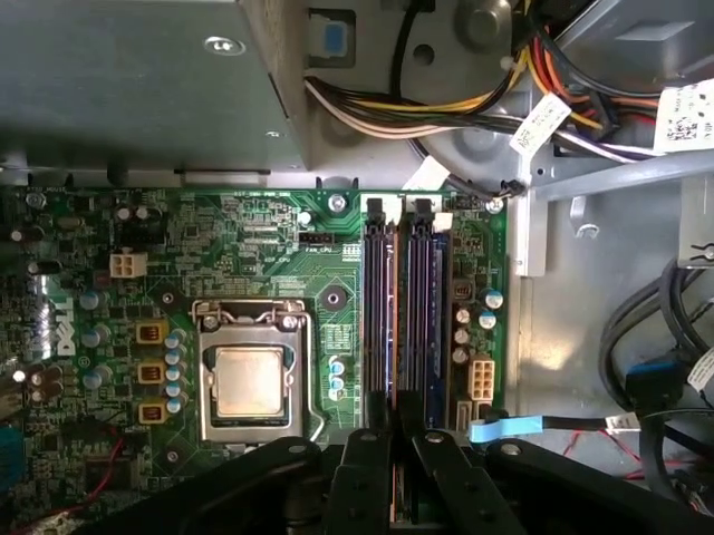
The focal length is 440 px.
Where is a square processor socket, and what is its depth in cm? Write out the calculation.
Position in the image: (249, 372)
Opposite edges: (248, 347), (248, 417)
Size in the image = 417 - 347 = 70 px
True size ≈ 3.3 cm
Distance = focal length * true size / size in the image = 440 * 3.3 / 70 = 20.7 cm
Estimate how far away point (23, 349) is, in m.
0.198
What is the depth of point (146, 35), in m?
0.066
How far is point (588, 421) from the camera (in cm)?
20.8
